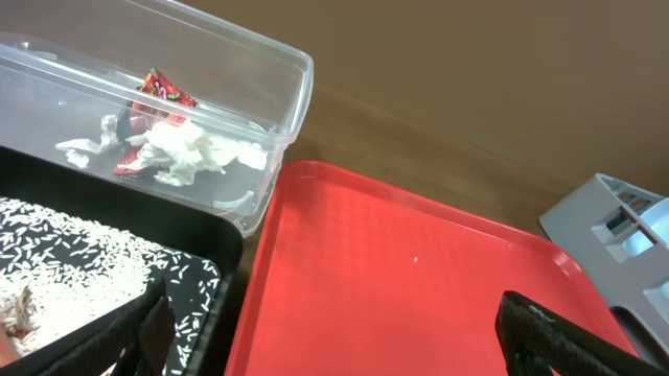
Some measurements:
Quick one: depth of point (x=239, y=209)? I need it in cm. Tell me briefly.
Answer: Seen from the camera, point (x=239, y=209) lies at a depth of 30.6 cm.
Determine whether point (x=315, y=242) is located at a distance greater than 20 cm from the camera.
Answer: Yep.
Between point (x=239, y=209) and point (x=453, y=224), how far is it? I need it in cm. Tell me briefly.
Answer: Measured in 3D, the distance from point (x=453, y=224) to point (x=239, y=209) is 26.4 cm.
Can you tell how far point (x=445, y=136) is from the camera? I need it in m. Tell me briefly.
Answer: Looking through the camera, point (x=445, y=136) is about 0.633 m away.
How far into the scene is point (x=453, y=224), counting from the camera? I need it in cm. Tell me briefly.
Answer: The range from the camera to point (x=453, y=224) is 42.5 cm.
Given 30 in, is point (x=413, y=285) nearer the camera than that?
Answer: Yep.
